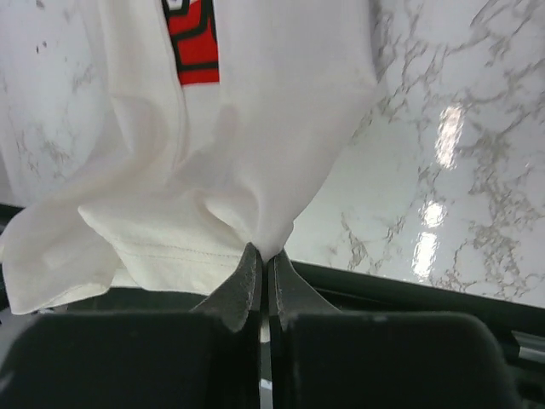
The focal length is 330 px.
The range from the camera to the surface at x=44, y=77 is 33.4 cm.
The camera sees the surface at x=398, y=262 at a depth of 27.1 cm.
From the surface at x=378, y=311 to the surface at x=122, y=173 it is 24.8 cm.
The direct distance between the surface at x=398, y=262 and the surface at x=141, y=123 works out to 24.3 cm.
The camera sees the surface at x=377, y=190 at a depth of 25.8 cm.
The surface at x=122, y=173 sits 26.9 cm from the camera.
